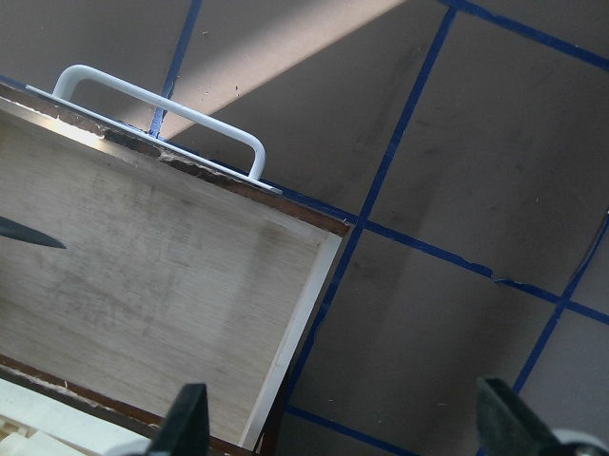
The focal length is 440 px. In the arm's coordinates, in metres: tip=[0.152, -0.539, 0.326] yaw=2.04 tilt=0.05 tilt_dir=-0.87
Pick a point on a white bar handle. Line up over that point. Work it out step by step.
White bar handle: at (74, 73)
Where the gripper would land: (334, 248)
Offset right in the picture ≈ -0.188 m
Offset up in the picture ≈ 0.157 m
Picture right, in the arm's axes = (cos(yaw), sin(yaw)) = (cos(2.04), sin(2.04)) = (-0.452, 0.892)
Picture up, in the arm's axes = (-sin(yaw), cos(yaw)) = (-0.892, -0.452)
Move = offset right · picture right + offset up · picture up = -0.188 · (-0.452, 0.892) + 0.157 · (-0.892, -0.452) = (-0.055, -0.239) m
New position = tip + move = (0.152, -0.539) + (-0.055, -0.239) = (0.097, -0.778) m
Distance to move = √((-0.055)² + (-0.239)²) = 0.245 m
Lined up before the move (within 0.02 m)? 0.245 ≥ 0.02, so no
